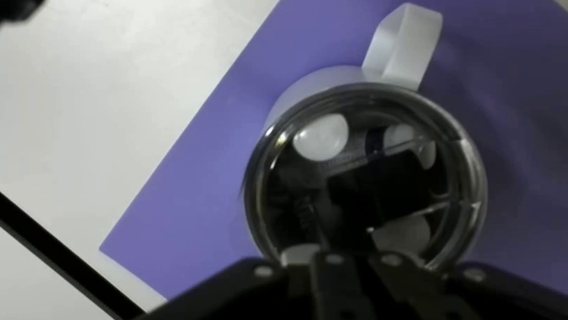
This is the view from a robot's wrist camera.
Q1. How far do you reckon the surface at (173, 69) is from the surface at (208, 308)?
A. 12.0 cm B. 19.6 cm C. 7.3 cm
A1. B. 19.6 cm

Q2. What's the camera's distance to the surface at (208, 308)?
A. 3.5 cm B. 10.3 cm C. 6.0 cm D. 2.1 cm
A2. B. 10.3 cm

Q3. How much greater is the camera distance to the surface at (390, 42) than to the surface at (415, 271)?
A. 9.0 cm B. 5.3 cm
A3. A. 9.0 cm

Q4. Find the distance between the surface at (420, 242) and the surface at (315, 184).
A. 10.0 cm B. 4.6 cm
A4. B. 4.6 cm

Q5. Depth to the surface at (420, 242), please.
A. 19.9 cm B. 34.0 cm C. 11.6 cm
A5. A. 19.9 cm

Q6. The surface at (390, 42) to the surface at (415, 271), how far?
A. 4.3 cm B. 11.8 cm C. 2.6 cm D. 7.1 cm
A6. B. 11.8 cm

